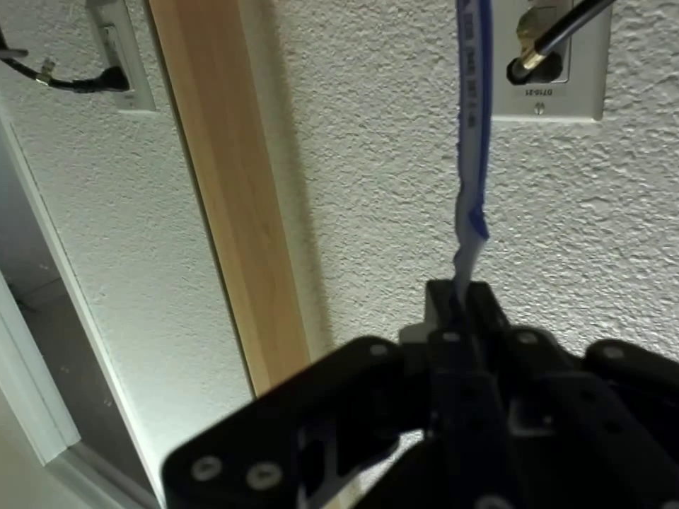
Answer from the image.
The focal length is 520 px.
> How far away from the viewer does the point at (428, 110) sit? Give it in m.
About 0.367 metres
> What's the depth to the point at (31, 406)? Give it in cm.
About 203.5 centimetres
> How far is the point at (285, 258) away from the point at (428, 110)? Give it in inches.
About 7.3 inches
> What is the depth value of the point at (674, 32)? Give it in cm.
About 25.9 centimetres
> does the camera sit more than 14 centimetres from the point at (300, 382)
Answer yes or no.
No
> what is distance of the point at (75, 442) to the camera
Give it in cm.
About 213.1 centimetres
